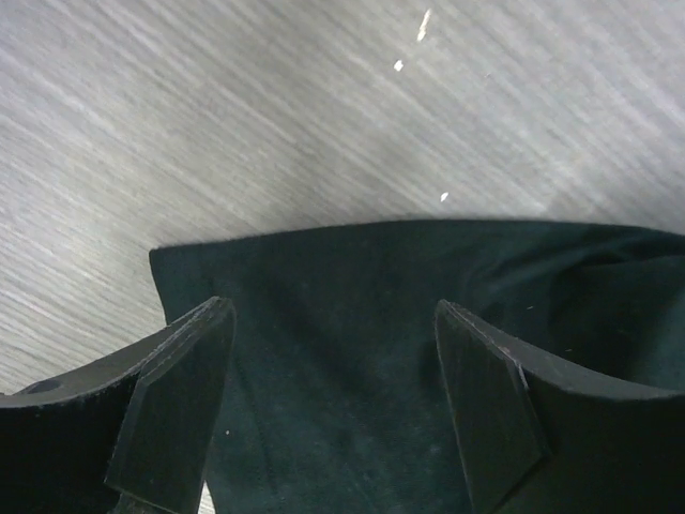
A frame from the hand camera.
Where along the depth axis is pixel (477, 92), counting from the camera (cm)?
17.0 centimetres.
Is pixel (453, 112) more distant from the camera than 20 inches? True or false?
False.
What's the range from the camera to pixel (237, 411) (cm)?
18.6 centimetres.
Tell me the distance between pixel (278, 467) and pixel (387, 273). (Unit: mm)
103 millimetres.
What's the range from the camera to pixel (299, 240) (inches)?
6.8 inches.
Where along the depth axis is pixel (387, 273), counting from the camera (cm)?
18.2 centimetres.
